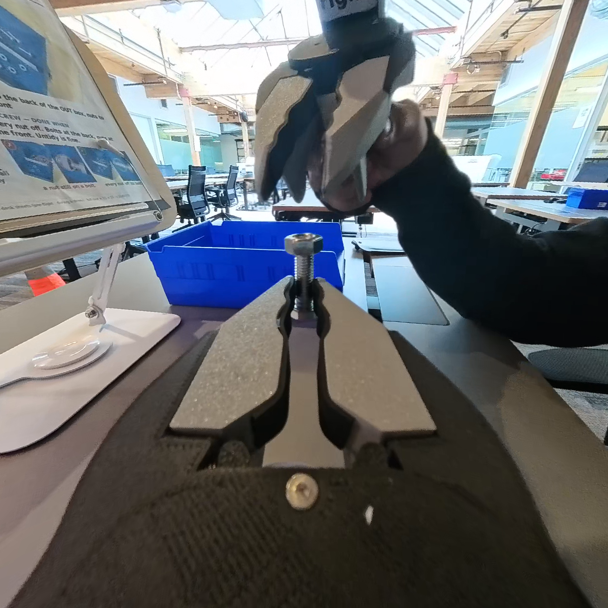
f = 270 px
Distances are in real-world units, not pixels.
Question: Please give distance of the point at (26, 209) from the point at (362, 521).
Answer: Approx. 31.1 cm

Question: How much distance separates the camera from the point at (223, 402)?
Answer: Approx. 7.0 cm

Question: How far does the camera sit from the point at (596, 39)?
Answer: Approx. 349.7 cm

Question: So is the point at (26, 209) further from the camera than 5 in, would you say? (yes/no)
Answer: Yes

